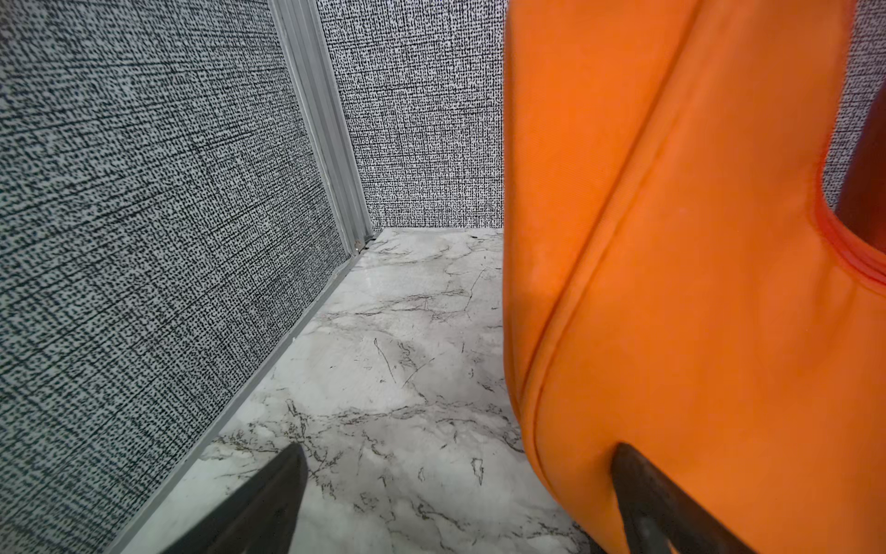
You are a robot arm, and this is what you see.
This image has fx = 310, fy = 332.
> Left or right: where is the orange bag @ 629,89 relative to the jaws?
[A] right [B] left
A
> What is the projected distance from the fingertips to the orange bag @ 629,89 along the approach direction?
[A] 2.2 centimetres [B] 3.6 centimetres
A
